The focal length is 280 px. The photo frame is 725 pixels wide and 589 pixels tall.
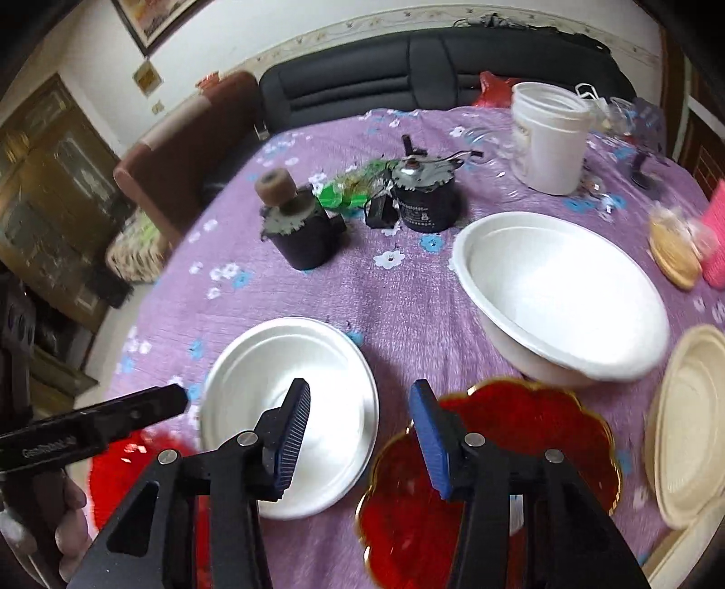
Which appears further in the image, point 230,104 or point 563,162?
point 230,104

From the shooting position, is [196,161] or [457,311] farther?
[196,161]

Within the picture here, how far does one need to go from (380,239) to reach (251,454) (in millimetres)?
218

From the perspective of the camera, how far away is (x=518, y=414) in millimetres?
137

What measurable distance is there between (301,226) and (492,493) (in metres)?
0.217

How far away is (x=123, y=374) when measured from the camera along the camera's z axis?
0.272 m

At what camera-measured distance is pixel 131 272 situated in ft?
5.351

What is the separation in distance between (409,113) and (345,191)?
22.6 centimetres

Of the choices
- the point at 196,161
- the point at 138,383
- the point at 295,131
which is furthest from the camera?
the point at 196,161

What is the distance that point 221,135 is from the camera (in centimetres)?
107.4

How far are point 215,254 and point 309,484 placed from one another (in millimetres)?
298

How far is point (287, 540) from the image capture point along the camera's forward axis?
0.476ft

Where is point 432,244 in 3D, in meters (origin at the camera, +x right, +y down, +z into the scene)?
(0.064, -0.059, 0.231)

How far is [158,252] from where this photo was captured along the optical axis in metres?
1.239

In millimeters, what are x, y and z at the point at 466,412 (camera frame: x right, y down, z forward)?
(62, 57, 143)

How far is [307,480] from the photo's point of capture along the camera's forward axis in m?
0.152

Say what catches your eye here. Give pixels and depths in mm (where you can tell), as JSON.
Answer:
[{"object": "cream plate", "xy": [688, 426]}, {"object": "gold-rimmed red plate", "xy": [520, 435], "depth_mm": 133}, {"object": "white bucket", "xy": [548, 135], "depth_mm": 162}]

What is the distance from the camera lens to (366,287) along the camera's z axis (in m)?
0.227
